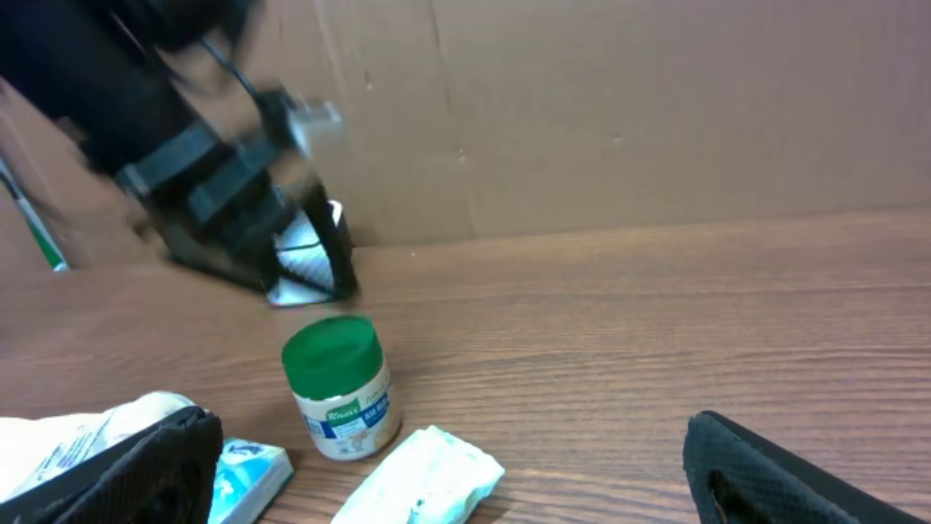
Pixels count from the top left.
### How far does the green cap sit to either side of the jaws?
A. 8.7 centimetres left
B. 8.7 centimetres right
A

### Along the tool's pointing axis, how far past the tip is the green cap?
A. 32.9 centimetres
B. 104.6 centimetres
C. 18.4 centimetres
D. 58.6 centimetres
C

